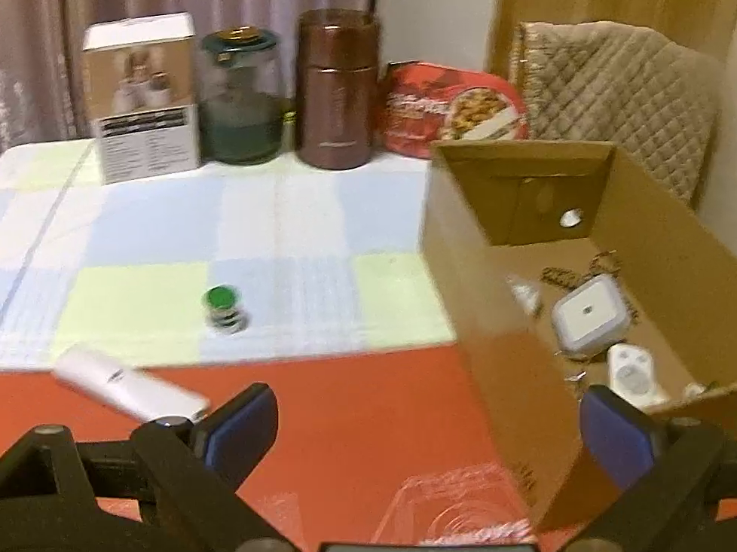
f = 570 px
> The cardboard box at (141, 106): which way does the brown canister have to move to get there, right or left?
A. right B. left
B.
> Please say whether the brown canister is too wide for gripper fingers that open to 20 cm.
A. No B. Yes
A.
